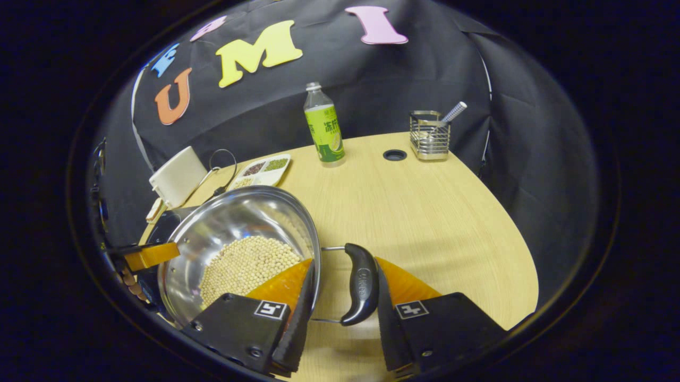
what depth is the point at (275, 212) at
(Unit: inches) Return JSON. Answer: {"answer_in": 8.4}
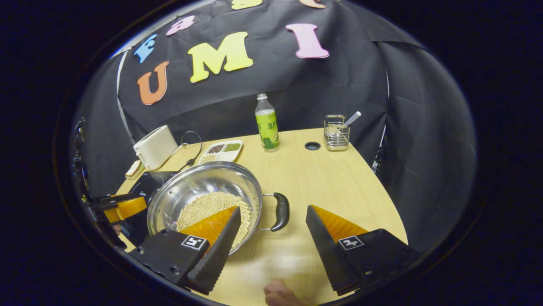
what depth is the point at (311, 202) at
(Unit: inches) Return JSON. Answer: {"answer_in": 10.5}
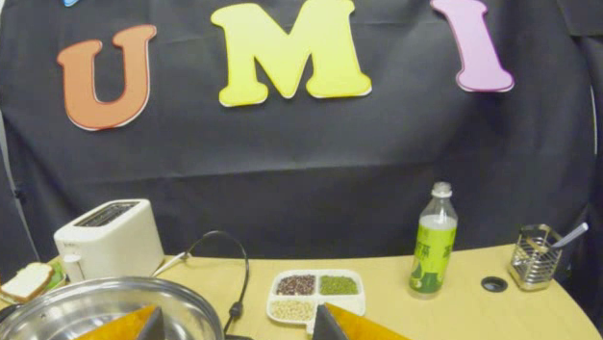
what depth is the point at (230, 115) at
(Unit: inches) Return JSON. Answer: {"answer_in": 28.5}
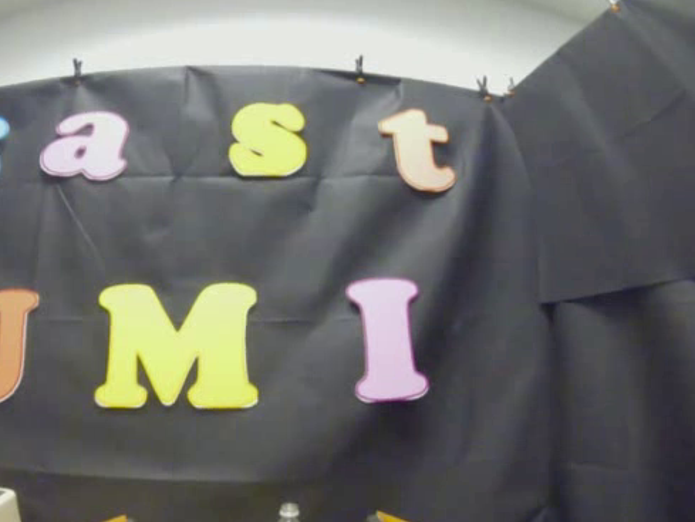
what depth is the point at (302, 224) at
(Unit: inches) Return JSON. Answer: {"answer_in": 43.7}
